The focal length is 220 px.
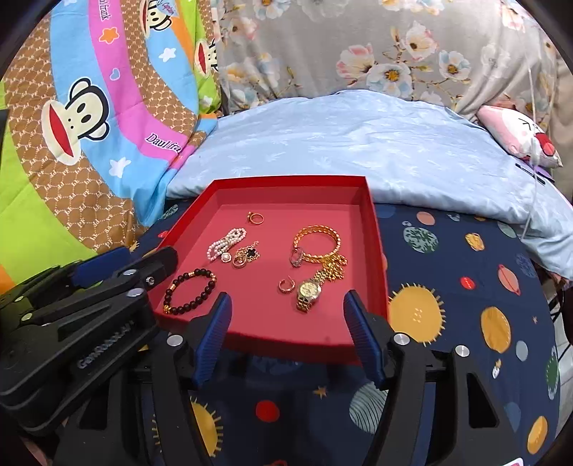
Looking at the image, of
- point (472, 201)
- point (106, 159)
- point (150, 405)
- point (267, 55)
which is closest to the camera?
point (150, 405)

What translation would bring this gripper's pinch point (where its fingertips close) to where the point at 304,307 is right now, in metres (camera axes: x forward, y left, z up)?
(0.073, -0.014, -0.025)

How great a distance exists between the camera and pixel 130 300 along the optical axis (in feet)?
0.217

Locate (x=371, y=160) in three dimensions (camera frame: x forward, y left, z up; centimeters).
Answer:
(36.7, -15.2, 14.8)

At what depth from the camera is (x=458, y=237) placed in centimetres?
24.9

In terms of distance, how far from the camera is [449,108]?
70.1 centimetres

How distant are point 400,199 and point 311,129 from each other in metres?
0.359

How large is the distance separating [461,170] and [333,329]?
41.9cm

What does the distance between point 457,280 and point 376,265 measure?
0.116 metres

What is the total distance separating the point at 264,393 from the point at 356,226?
228mm

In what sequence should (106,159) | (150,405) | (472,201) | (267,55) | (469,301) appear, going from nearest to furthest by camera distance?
(150,405) → (469,301) → (472,201) → (106,159) → (267,55)

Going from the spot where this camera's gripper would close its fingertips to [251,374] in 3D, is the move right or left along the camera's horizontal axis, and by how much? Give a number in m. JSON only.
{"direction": "left", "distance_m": 0.032}

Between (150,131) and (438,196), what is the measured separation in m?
0.664

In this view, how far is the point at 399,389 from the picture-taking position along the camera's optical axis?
0.166ft

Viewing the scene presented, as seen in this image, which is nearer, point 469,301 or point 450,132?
point 469,301

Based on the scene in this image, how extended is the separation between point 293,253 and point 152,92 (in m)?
0.659

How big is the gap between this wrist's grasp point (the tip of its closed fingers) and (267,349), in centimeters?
5.5

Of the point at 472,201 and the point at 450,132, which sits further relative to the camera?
the point at 450,132

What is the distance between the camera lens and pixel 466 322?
0.526 feet

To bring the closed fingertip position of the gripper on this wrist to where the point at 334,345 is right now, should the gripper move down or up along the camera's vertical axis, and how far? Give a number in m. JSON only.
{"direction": "down", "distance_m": 0.030}

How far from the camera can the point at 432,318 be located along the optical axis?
17.4cm

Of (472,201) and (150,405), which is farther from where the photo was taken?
(472,201)

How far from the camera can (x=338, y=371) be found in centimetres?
15.4

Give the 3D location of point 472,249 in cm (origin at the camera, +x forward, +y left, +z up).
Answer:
(22.9, -25.7, -1.1)

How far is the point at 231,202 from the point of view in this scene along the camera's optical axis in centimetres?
36.1

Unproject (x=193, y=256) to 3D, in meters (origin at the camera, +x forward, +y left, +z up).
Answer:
(0.281, 0.128, -0.020)

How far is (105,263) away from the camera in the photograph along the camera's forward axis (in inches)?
4.80
